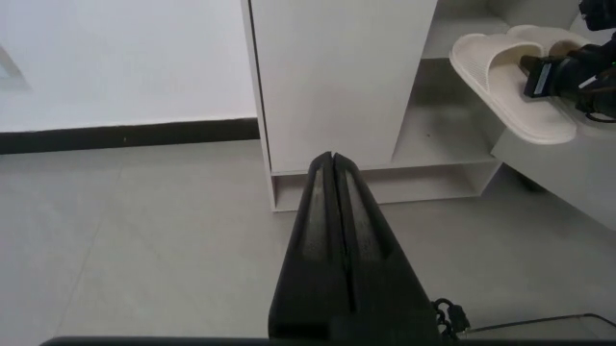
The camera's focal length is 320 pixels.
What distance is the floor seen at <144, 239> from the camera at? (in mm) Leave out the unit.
643

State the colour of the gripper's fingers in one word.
Black

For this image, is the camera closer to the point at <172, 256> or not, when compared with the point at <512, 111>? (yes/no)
No

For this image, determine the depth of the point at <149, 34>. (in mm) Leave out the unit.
618

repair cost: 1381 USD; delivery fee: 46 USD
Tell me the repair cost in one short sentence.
The repair cost is 1381 USD.

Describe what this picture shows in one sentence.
A dark gripper points into a room with a pale grey floor, a white cabinet with open shelves, and a cream-coloured object with a black device at the upper right.

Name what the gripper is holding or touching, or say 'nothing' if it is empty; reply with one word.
Nothing

